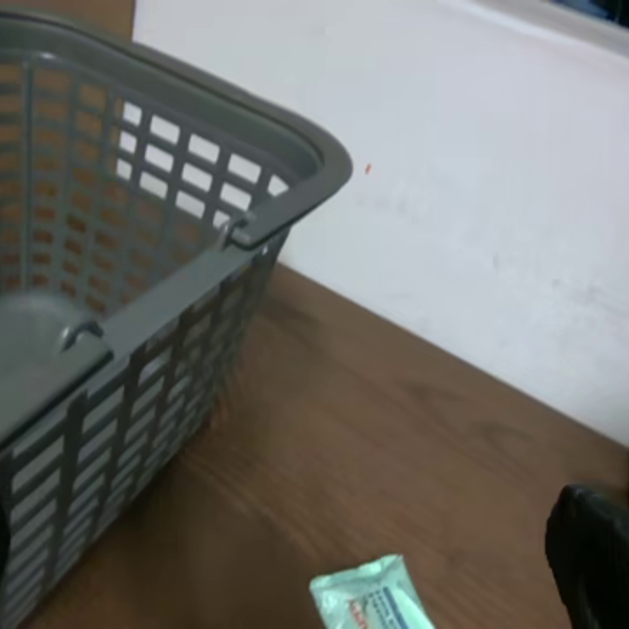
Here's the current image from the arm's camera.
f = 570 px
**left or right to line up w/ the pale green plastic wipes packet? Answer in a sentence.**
In this image, the pale green plastic wipes packet sits on the gripper's right.

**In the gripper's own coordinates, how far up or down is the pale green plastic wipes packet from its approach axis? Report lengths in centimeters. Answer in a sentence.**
Measured in the wrist cam image, the pale green plastic wipes packet's vertical distance from the end effector's aim line is 29.1 cm down.

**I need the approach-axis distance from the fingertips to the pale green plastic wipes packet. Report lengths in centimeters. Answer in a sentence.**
Counting only the direction the gripper points, the pale green plastic wipes packet is ahead of the jaw tips by 20.5 cm.

